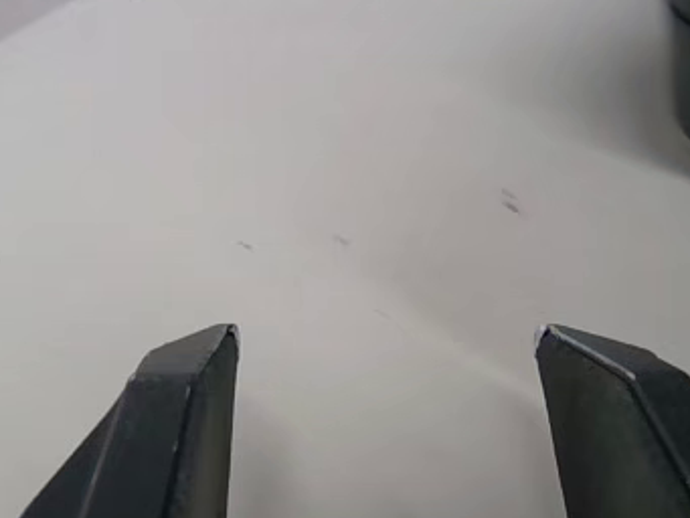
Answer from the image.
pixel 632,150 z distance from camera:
16.7 cm
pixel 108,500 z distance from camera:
6.2 cm
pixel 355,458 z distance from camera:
10.0 cm
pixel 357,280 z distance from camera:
14.2 cm
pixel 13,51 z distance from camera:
25.6 cm
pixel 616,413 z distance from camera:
7.7 cm
